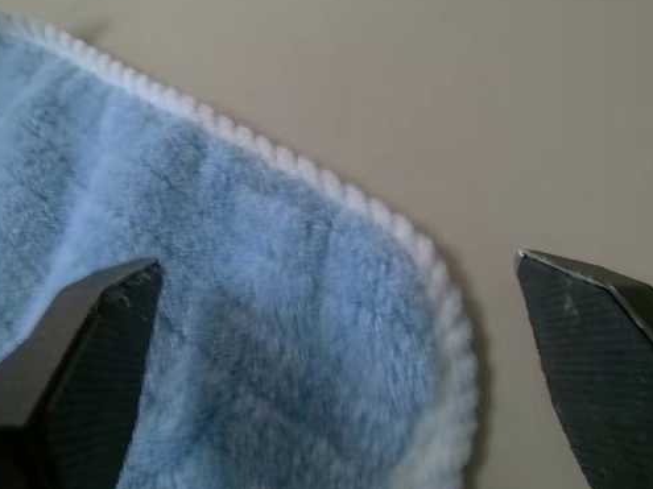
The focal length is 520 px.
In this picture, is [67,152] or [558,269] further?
[67,152]

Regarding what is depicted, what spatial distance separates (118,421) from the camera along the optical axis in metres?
0.07

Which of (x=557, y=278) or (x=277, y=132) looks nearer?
(x=557, y=278)

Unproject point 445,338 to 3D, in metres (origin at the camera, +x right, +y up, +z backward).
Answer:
(0.022, -0.018, -0.101)

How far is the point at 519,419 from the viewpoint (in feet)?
0.31

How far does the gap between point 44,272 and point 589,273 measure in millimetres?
106

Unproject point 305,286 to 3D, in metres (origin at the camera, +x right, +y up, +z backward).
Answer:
(-0.004, -0.008, -0.106)

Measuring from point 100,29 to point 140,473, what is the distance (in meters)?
0.16

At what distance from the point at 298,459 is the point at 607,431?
0.160 feet

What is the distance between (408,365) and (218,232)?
4.7cm

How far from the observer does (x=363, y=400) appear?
0.10 m

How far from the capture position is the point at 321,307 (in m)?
0.10

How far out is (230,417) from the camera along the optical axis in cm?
9.7

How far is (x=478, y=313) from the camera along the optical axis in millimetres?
104

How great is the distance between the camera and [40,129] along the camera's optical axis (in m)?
0.13

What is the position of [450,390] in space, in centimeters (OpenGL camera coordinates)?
(2.2, -2.7, -9.7)

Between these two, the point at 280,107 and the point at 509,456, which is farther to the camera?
the point at 280,107

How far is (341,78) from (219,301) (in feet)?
0.24

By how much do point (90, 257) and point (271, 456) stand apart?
56mm

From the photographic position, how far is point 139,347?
0.273ft

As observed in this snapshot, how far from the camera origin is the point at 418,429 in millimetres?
95
